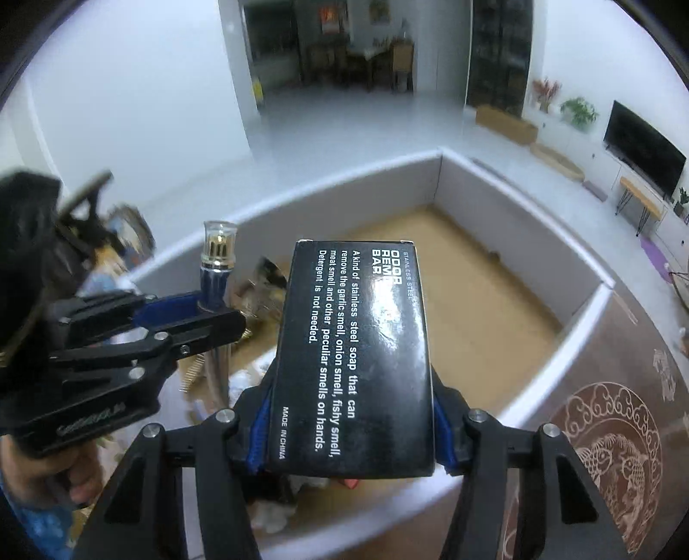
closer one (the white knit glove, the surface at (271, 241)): Not in frame
the surface at (252, 133) distance from lens: 2261 millimeters
the surface at (274, 112) depth value: 2623 millimeters
